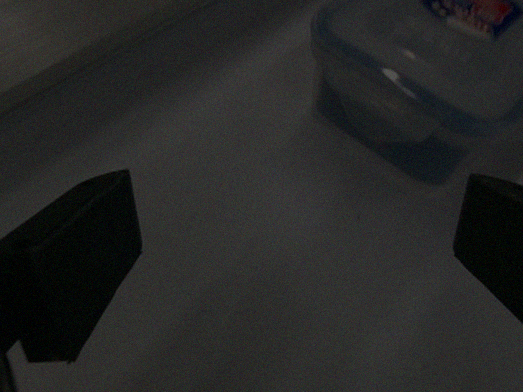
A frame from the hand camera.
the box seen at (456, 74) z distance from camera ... 0.131 m
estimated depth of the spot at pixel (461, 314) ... 0.134 m
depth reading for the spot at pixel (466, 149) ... 0.130 m
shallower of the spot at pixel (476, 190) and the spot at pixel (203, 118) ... the spot at pixel (476, 190)
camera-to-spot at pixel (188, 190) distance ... 0.163 m
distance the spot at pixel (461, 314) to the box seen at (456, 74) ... 0.092 m
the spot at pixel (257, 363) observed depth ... 0.126 m
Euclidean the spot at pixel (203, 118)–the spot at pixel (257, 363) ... 0.120 m
